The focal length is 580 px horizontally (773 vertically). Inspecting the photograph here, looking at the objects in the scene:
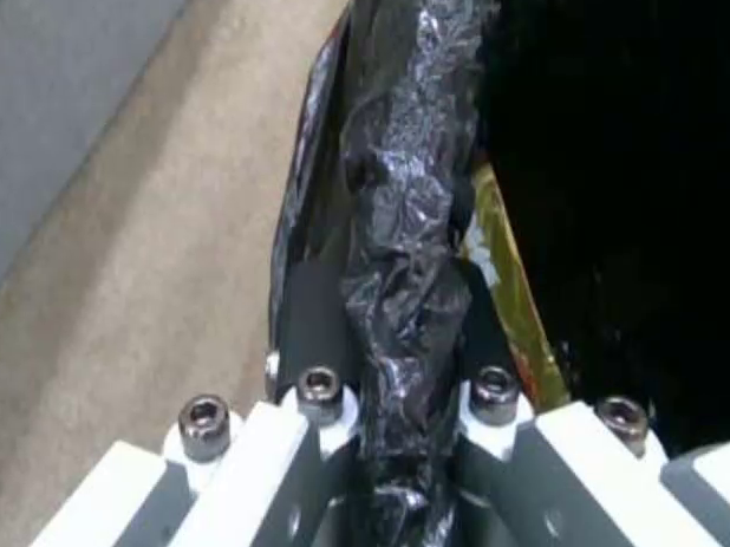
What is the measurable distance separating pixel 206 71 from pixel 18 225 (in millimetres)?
208

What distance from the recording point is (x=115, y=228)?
513mm

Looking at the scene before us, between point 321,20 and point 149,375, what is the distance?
12.65 inches

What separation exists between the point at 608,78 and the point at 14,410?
469 mm

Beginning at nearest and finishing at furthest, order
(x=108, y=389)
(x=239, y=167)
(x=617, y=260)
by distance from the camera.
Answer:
(x=617, y=260), (x=108, y=389), (x=239, y=167)

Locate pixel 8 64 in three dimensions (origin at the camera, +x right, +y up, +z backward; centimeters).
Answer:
(-27.2, 12.0, -41.9)

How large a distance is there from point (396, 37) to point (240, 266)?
1.296 feet

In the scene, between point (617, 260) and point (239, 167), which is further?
point (239, 167)

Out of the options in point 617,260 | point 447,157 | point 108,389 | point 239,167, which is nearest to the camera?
point 447,157

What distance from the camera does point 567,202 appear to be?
0.231 m

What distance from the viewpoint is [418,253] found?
0.343ft

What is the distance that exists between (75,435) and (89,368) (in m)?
0.042

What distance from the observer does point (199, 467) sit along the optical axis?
0.090m

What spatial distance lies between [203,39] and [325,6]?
13.1 cm

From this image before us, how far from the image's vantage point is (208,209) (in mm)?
518

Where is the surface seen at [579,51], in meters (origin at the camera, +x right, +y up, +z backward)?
(0.067, 0.053, -0.186)

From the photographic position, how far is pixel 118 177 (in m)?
0.533

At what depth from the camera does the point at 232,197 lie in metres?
0.522

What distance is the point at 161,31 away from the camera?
577mm

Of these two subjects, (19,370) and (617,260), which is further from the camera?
(19,370)

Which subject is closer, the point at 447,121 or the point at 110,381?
the point at 447,121

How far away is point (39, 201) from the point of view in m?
0.500

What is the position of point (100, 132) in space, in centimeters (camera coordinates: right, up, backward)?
(-25.8, 10.3, -54.5)
